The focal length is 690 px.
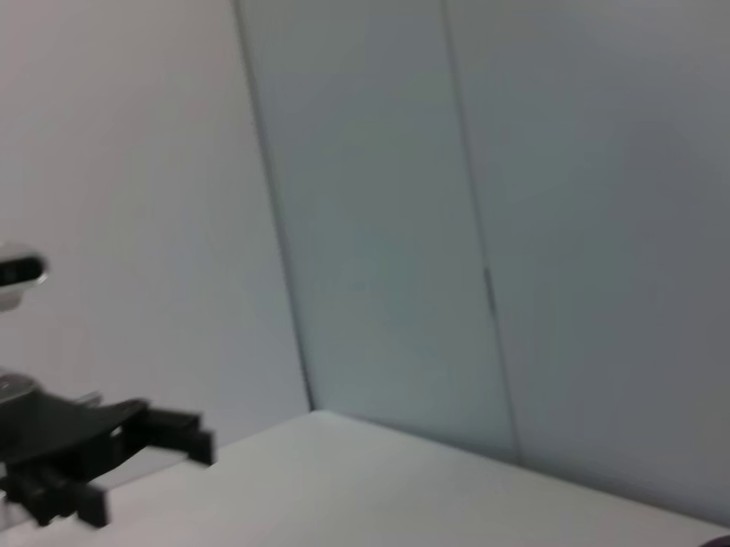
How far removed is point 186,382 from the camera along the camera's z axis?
91.5 cm

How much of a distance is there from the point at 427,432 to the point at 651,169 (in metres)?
0.428

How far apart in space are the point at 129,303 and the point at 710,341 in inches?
26.05

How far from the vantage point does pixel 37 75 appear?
810 millimetres

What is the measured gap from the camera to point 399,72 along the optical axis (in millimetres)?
704

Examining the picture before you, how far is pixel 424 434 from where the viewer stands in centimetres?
82.1

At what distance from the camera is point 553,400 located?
2.123 feet

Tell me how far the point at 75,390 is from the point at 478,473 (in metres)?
0.489

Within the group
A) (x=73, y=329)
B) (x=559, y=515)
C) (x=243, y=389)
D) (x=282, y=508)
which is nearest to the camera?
(x=559, y=515)

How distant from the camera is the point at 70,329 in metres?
0.835

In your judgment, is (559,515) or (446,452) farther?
(446,452)

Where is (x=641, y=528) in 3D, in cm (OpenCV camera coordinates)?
(21.1, 19.9, 54.9)

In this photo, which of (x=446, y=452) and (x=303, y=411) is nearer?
(x=446, y=452)

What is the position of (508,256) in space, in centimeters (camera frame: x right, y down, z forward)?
(12.7, -1.7, 64.7)

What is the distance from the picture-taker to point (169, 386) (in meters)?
0.903

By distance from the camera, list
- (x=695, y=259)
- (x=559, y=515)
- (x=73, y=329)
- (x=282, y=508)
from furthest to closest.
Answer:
(x=73, y=329)
(x=282, y=508)
(x=559, y=515)
(x=695, y=259)

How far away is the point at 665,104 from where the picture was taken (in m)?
0.485

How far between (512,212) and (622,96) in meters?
0.149

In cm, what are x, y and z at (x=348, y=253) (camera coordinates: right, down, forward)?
(-3.0, -2.7, 85.1)

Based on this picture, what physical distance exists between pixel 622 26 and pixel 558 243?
0.588 feet

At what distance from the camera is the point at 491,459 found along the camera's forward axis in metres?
0.733

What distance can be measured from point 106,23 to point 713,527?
0.835 meters

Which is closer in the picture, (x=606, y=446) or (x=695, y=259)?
(x=695, y=259)
